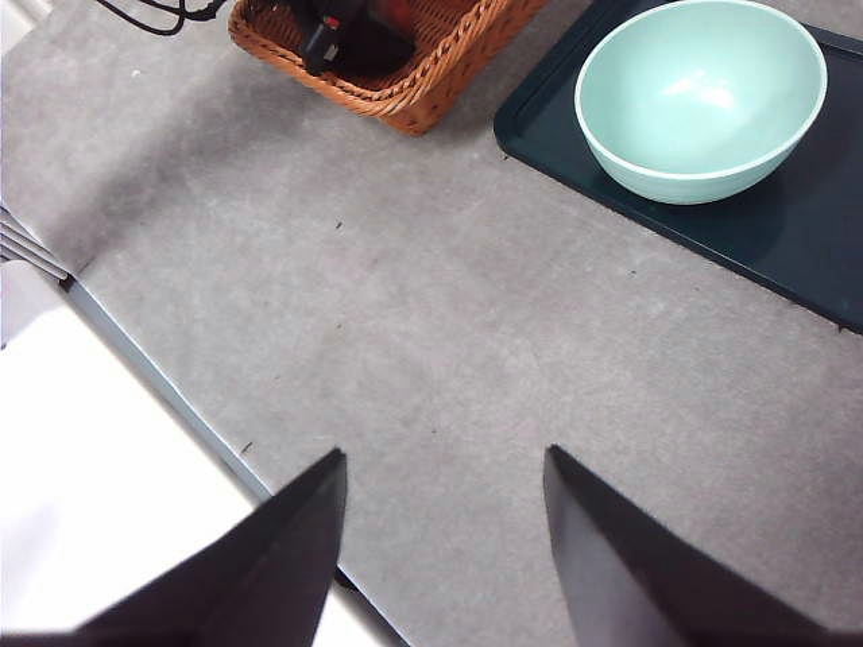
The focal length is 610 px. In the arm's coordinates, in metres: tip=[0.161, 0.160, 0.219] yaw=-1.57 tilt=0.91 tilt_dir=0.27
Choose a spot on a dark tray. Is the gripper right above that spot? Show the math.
Dark tray: at (789, 232)
Going straight down, the gripper lands at: (574, 575)
Error right in the image ≈ 0.129 m
Error up in the image ≈ 0.166 m
Image right, in the arm's axes = (cos(yaw), sin(yaw)) = (cos(-1.57), sin(-1.57)) = (0.001, -1.000)
Image up, in the arm's axes = (-sin(yaw), cos(yaw)) = (1.000, 0.001)
Move = error right × image right + error up × image up = 0.129 × (0.001, -1.000) + 0.166 × (1.000, 0.001) = (0.166, -0.129) m
Target = tip + move = (0.161, 0.160) + (0.166, -0.129) = (0.327, 0.031) m
Distance to move = √(0.166² + (-0.129)²) = 0.210 m
Lined up (within 0.02 m)? 0.210 ≥ 0.02, so no
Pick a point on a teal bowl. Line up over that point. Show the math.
Teal bowl: at (699, 93)
Going straight down, the gripper lands at: (574, 575)
Error right in the image ≈ 0.101 m
Error up in the image ≈ 0.264 m
Image right, in the arm's axes = (cos(yaw), sin(yaw)) = (cos(-1.57), sin(-1.57)) = (0.001, -1.000)
Image up, in the arm's axes = (-sin(yaw), cos(yaw)) = (1.000, 0.001)
Move = error right × image right + error up × image up = 0.101 × (0.001, -1.000) + 0.264 × (1.000, 0.001) = (0.264, -0.101) m
Target = tip + move = (0.161, 0.160) + (0.264, -0.101) = (0.425, 0.059) m
Distance to move = √(0.264² + (-0.101)²) = 0.283 m
Already lined up (within 0.02 m)? 0.283 ≥ 0.02, so no
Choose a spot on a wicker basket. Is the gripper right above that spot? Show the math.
Wicker basket: at (460, 33)
Going straight down, the gripper lands at: (574, 575)
Error right in the image ≈ -0.031 m
Error up in the image ≈ 0.300 m
Image right, in the arm's axes = (cos(yaw), sin(yaw)) = (cos(-1.57), sin(-1.57)) = (0.001, -1.000)
Image up, in the arm's axes = (-sin(yaw), cos(yaw)) = (1.000, 0.001)
Move = error right × image right + error up × image up = -0.031 × (0.001, -1.000) + 0.300 × (1.000, 0.001) = (0.300, 0.031) m
Target = tip + move = (0.161, 0.160) + (0.300, 0.031) = (0.461, 0.191) m
Distance to move = √(0.300² + 0.031²) = 0.302 m
Lined up (within 0.02 m)? 0.302 ≥ 0.02, so no
